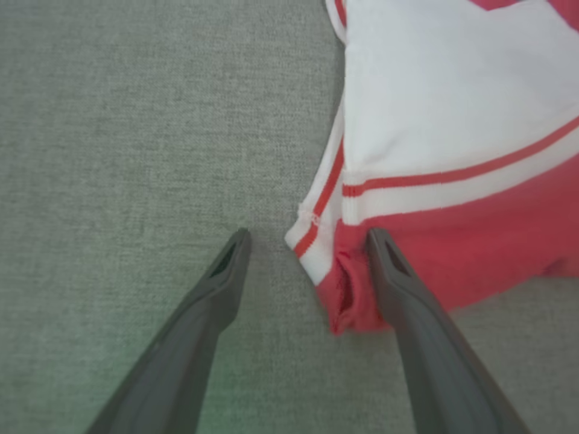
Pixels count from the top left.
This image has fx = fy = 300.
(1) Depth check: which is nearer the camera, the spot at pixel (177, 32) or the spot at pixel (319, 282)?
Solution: the spot at pixel (319, 282)
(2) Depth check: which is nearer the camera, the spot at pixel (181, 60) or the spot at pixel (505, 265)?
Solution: the spot at pixel (505, 265)
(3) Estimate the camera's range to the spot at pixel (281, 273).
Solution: about 101 mm
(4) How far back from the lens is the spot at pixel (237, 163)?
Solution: about 110 mm
